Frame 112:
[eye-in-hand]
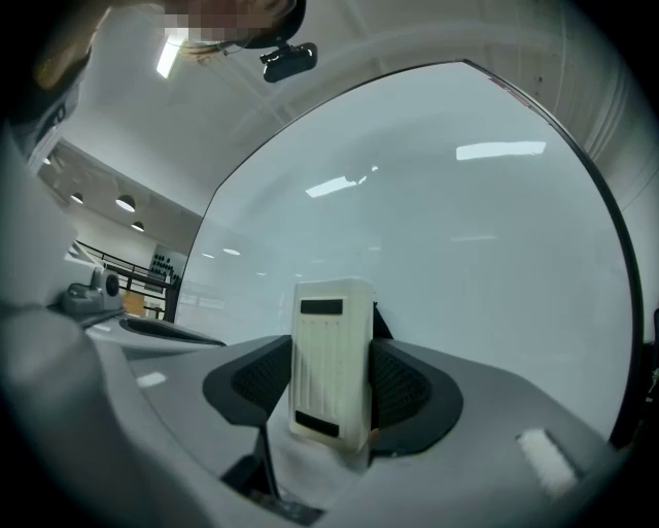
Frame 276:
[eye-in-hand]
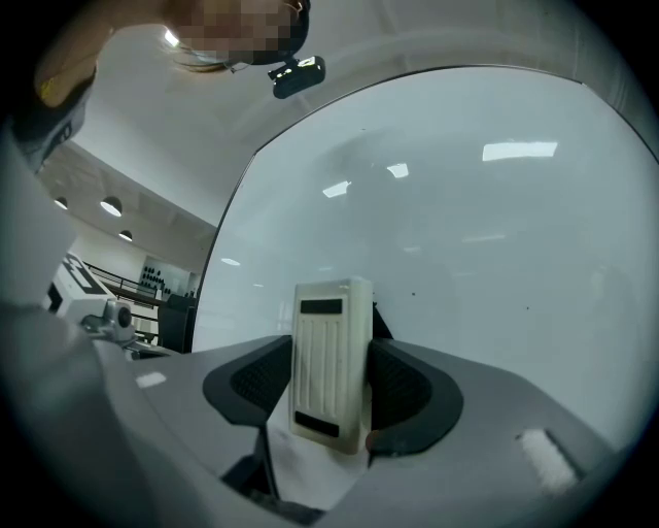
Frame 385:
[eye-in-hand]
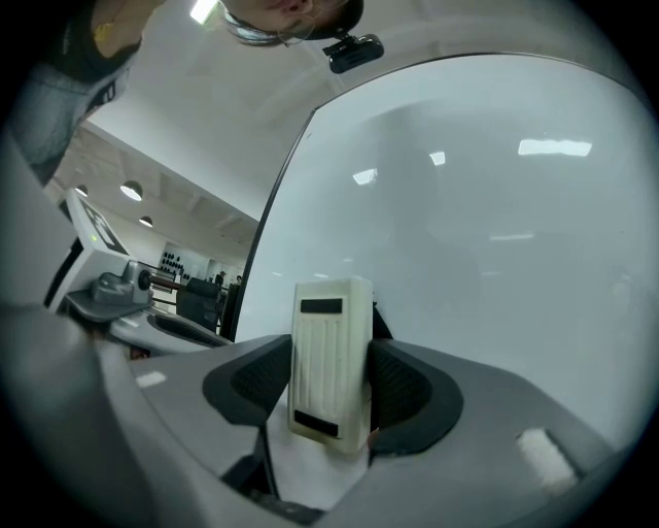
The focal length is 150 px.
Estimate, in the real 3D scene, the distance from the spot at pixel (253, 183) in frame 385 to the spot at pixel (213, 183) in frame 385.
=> Somewhere around 0.69 m.
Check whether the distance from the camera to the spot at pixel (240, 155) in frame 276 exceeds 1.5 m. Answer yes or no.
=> yes
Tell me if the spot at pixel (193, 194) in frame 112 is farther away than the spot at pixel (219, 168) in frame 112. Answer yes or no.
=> no
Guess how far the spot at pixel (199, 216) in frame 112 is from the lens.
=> Roughly 2.14 m.
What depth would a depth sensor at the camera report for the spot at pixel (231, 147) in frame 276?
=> The spot at pixel (231, 147) in frame 276 sits about 2.08 m away.
